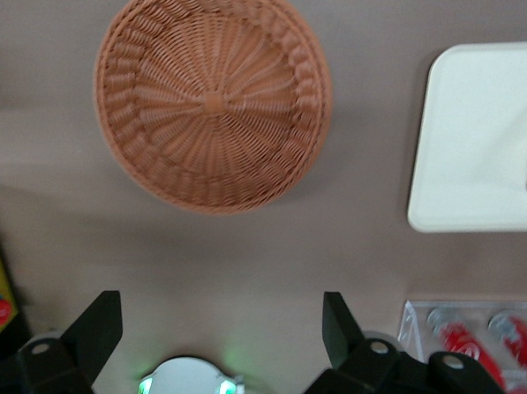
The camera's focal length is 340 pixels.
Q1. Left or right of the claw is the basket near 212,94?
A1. left

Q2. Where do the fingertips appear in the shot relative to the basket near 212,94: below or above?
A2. below

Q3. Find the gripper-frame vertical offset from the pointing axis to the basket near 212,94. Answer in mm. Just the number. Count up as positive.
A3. 125

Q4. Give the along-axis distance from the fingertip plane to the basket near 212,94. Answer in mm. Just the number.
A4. 319

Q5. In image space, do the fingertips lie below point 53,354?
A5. no

